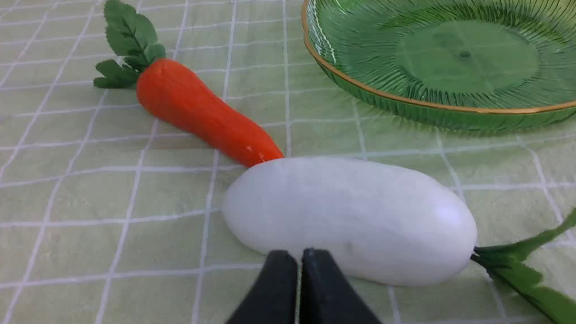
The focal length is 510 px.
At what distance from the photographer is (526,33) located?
40.9cm

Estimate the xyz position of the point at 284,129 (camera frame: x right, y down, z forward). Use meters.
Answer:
(-0.002, -0.022, 0.349)

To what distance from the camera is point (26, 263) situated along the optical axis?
0.923ft

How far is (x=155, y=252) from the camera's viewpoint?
27.9cm

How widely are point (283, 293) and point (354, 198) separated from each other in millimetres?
140

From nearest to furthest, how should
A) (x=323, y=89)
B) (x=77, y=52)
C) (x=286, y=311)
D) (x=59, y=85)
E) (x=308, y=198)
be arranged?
(x=286, y=311) < (x=308, y=198) < (x=323, y=89) < (x=59, y=85) < (x=77, y=52)

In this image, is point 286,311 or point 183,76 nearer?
point 286,311

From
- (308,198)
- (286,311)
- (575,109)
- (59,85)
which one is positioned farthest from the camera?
(59,85)

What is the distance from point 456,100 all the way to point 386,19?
0.386 ft

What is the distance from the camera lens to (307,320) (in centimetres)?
9.8

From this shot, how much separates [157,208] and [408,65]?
0.22 meters

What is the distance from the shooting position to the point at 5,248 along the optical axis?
290 mm

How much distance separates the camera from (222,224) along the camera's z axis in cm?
29.0

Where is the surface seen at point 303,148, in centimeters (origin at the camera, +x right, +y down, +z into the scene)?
(1.0, -0.9, 33.2)

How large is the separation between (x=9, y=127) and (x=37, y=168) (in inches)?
2.45

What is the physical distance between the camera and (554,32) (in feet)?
1.31

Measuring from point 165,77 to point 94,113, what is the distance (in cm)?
7.5

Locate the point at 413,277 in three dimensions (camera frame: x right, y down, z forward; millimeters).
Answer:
(56, 51, 229)

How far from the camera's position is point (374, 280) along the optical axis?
9.54 inches

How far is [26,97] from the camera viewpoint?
40.9 cm

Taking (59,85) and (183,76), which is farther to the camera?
(59,85)

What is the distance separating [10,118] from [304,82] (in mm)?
224

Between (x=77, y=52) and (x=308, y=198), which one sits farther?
(x=77, y=52)
